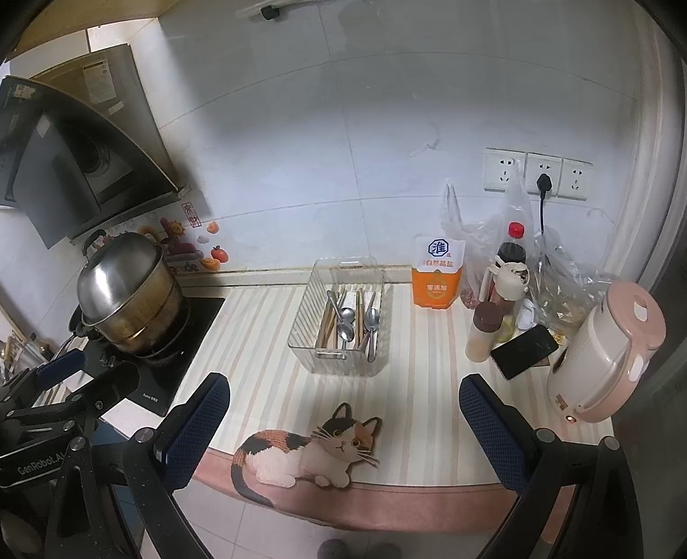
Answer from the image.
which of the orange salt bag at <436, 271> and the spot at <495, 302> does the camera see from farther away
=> orange salt bag at <436, 271>
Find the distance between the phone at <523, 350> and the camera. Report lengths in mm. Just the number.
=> 464
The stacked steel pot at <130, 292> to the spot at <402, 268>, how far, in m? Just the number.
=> 0.652
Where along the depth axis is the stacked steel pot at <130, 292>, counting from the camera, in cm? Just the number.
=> 49.2
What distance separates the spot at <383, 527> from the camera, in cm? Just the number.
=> 29.3
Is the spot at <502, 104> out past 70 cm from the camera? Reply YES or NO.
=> NO
